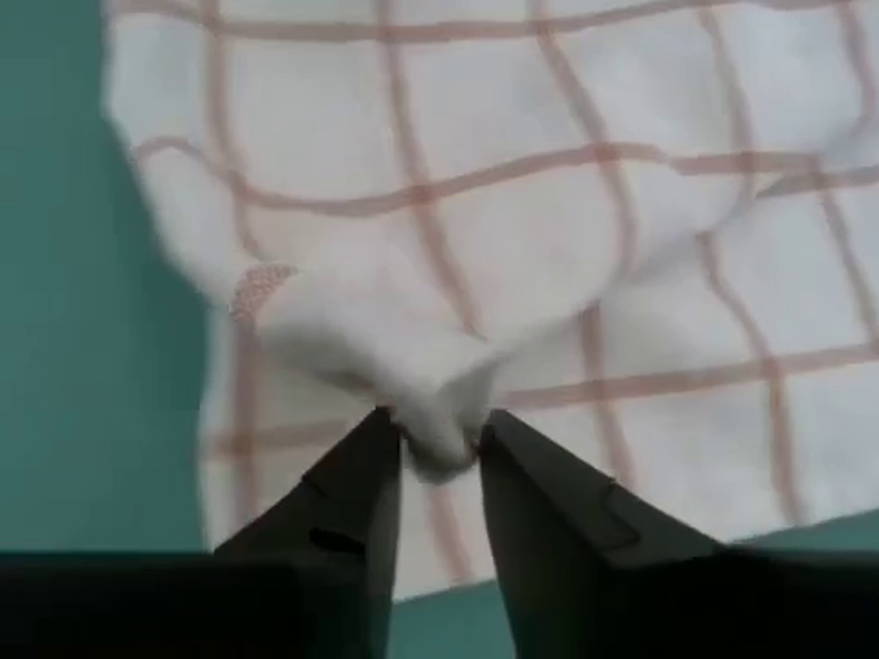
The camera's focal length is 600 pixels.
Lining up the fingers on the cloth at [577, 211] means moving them 2.0 inches to the right and 1.0 inches up.
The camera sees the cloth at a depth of 7.4 inches.
